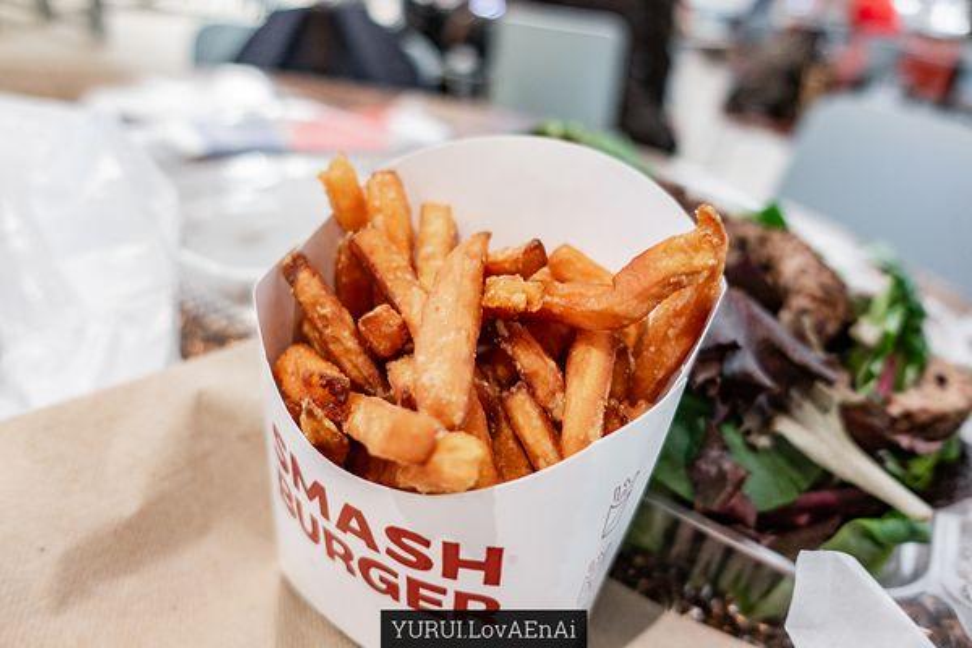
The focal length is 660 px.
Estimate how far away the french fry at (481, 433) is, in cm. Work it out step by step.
Edge pixels: (472, 391), (491, 485)
Actual size: about 2.1 cm
Size in the image = sqrt((491 - 472)^2 + (485 - 391)^2) = 96 px
Depth = focal length * actual size / size in the image = 660 * 2.1 / 96 = 14.4 cm
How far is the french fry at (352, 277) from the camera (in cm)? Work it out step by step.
Edge pixels: (338, 245), (371, 308)
Actual size: about 2.0 cm
Size in the image = sqrt((371 - 338)^2 + (308 - 245)^2) = 71 px
Depth = focal length * actual size / size in the image = 660 * 2.0 / 71 = 18.6 cm
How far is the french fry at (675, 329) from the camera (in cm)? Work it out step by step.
Edge pixels: (720, 273), (631, 399)
Actual size: about 3.9 cm
Size in the image = sqrt((720 - 631)^2 + (399 - 273)^2) = 154 px
Depth = focal length * actual size / size in the image = 660 * 3.9 / 154 = 16.7 cm
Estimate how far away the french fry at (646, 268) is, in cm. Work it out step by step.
Edge pixels: (536, 313), (720, 218)
Actual size: about 4.7 cm
Size in the image = sqrt((720 - 536)^2 + (313 - 218)^2) = 207 px
Depth = focal length * actual size / size in the image = 660 * 4.7 / 207 = 15.0 cm
